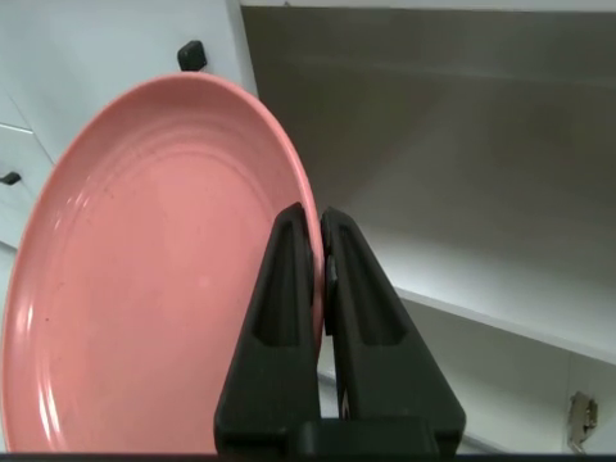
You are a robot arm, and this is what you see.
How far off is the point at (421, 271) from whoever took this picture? About 46.9 centimeters
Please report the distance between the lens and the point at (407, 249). About 49.2 centimeters
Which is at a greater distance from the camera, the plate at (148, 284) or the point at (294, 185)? The plate at (148, 284)
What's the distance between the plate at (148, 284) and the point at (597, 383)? About 55.0 centimeters
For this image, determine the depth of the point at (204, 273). About 14.9 centimeters
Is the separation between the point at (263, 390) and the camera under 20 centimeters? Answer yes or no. Yes
